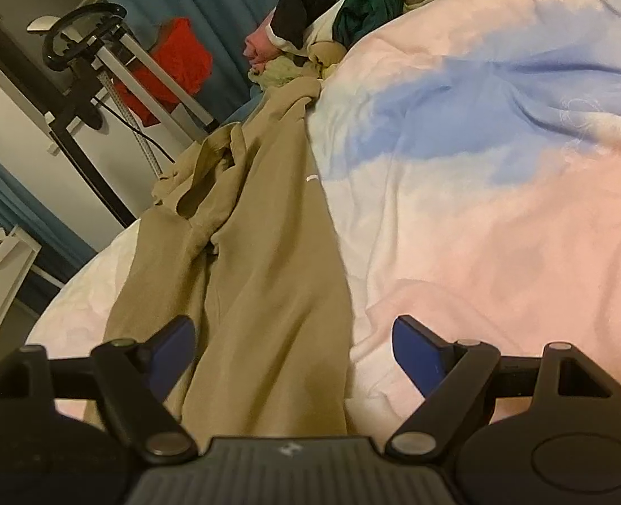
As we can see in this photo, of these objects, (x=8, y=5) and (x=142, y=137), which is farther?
(x=8, y=5)

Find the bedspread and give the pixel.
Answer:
(539, 154)

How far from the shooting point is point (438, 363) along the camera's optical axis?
10.5 cm

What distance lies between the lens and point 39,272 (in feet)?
5.296

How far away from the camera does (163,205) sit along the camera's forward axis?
1.736 ft

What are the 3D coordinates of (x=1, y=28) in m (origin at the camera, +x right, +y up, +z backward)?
(-1.369, 0.976, -1.289)

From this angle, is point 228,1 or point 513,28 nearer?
point 513,28

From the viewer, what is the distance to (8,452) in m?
0.043

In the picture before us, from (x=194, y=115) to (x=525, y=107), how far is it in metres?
1.086

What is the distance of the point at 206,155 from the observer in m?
0.478

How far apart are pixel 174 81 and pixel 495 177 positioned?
3.556 feet

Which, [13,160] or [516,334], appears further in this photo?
[13,160]

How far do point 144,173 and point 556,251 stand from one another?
1714 millimetres

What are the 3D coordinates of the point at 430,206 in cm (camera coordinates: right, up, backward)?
(8.2, 3.1, -28.0)

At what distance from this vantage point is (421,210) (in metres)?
0.283

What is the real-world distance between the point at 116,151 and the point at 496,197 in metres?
1.687

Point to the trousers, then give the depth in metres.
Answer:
(262, 268), 0.314 metres

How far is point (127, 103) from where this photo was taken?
1033mm

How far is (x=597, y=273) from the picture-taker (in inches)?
6.71
